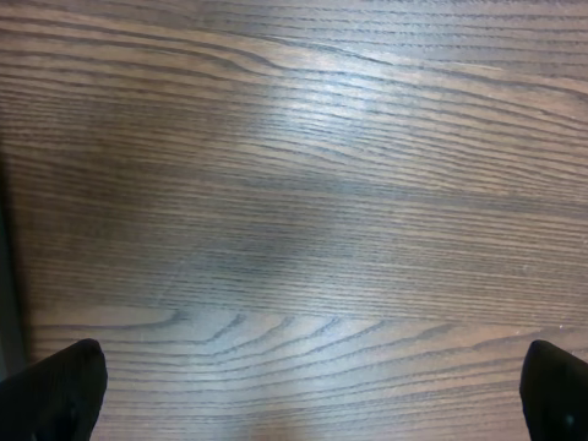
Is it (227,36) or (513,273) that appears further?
(513,273)

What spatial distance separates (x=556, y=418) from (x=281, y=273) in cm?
18.8

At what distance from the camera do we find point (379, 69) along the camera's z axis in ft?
0.722

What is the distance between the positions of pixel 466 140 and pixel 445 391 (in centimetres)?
18.2

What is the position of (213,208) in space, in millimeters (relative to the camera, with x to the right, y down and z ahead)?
(-47, -7, 237)

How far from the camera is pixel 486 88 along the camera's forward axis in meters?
0.226

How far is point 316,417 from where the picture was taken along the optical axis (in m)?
0.286

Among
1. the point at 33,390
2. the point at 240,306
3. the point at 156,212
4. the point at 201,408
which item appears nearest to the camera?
the point at 33,390

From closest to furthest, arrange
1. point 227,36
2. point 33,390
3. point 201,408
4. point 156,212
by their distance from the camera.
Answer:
point 33,390 → point 227,36 → point 156,212 → point 201,408

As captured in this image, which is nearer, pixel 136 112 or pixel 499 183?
pixel 136 112

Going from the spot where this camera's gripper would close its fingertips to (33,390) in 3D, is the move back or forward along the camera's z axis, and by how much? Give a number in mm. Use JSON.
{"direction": "back", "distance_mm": 22}

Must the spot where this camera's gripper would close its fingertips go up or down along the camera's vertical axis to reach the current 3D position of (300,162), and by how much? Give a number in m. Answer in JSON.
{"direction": "up", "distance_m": 0.068}

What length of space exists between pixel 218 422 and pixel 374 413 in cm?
11.2

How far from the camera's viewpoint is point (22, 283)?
0.798 feet

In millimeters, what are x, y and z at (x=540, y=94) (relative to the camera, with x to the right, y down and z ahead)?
(146, -74, 229)

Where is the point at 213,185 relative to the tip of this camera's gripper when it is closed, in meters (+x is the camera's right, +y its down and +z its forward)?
(-0.049, -0.054, 0.138)

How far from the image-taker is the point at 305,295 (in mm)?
257

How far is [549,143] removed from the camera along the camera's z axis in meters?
0.238

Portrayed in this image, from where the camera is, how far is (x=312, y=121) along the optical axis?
0.226 m

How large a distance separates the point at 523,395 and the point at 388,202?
16.5 cm

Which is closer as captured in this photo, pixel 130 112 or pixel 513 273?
pixel 130 112

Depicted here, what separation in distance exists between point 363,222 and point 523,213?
10.6cm

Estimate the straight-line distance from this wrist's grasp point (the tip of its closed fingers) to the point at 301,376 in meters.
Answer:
0.195

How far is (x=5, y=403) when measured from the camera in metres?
0.067

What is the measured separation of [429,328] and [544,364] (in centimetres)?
20.2

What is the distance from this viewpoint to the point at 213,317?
0.258 m

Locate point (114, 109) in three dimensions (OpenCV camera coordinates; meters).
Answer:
(-0.097, -0.060, 0.218)
